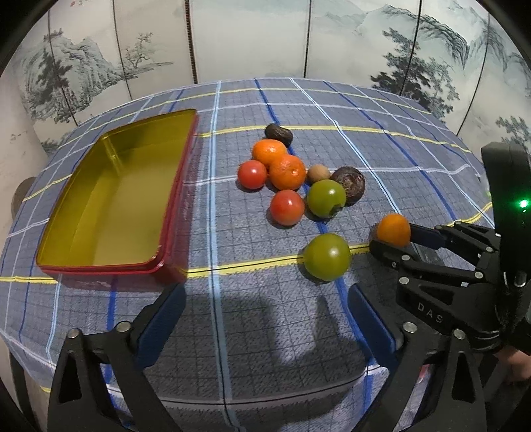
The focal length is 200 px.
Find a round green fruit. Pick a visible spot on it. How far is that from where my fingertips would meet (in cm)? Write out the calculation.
Where the fingertips would meet: pixel (265, 278), depth: about 13.1 cm
Round green fruit: pixel (327, 257), depth: about 13.8 cm
Ahead = object depth - fingertip depth = 13.8 - 13.1 = 0.7 cm
Right of the fingertips: about 4.4 cm
Down from the fingertips: about -1.2 cm
Straight-line distance = sqrt(ahead^2 + right^2 + down^2) = sqrt(0.7^2 + 4.4^2 + (-1.2)^2) = 4.6 cm
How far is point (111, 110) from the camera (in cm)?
43.4
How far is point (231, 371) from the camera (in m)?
0.114
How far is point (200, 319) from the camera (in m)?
0.139
